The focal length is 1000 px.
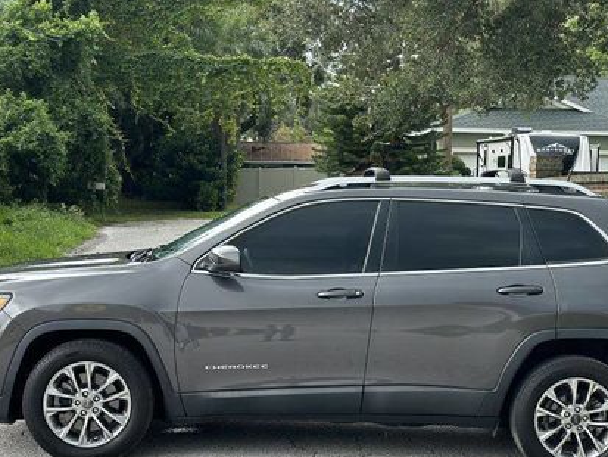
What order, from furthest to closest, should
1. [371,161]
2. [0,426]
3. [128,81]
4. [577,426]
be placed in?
1. [128,81]
2. [371,161]
3. [0,426]
4. [577,426]

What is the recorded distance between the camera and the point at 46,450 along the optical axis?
614cm

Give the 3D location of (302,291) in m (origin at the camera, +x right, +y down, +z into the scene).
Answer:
(-0.01, 0.38, 6.10)

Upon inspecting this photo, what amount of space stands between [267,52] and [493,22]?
113 feet

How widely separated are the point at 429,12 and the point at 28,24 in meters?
23.2

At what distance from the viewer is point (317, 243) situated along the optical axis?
20.6 ft

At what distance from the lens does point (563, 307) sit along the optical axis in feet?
19.7

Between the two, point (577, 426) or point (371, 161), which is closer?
point (577, 426)

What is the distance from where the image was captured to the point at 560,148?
28338 millimetres

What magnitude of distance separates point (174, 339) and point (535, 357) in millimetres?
2213

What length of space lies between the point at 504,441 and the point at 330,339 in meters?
1.71

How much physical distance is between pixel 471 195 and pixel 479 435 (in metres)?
1.82

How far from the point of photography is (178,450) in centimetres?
647

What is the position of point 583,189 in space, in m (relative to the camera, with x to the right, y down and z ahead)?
(1.84, -0.26, 6.55)

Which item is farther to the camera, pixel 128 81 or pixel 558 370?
pixel 128 81

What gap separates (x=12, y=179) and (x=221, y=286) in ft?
88.8

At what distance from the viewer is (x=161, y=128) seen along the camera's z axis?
162ft

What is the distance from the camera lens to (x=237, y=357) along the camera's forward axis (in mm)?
6047

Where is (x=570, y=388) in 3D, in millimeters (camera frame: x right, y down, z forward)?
(1615, 968, 6013)

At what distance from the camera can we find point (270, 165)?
2138 inches

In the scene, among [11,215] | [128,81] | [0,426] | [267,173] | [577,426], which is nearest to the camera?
[577,426]

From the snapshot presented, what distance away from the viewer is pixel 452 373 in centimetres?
603

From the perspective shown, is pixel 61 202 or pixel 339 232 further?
pixel 61 202
